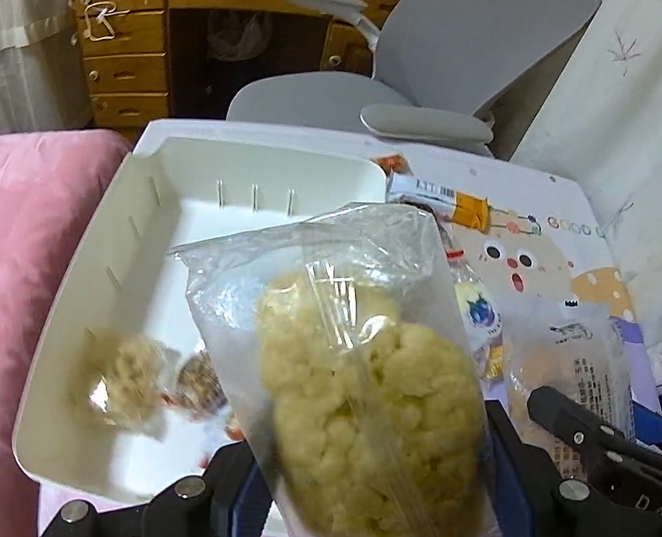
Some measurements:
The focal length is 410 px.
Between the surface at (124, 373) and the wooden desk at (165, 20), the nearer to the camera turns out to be the surface at (124, 373).
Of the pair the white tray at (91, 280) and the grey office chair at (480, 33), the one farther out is the grey office chair.
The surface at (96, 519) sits 6.5 cm from the camera.
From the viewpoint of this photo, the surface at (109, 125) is 134.2 cm away.
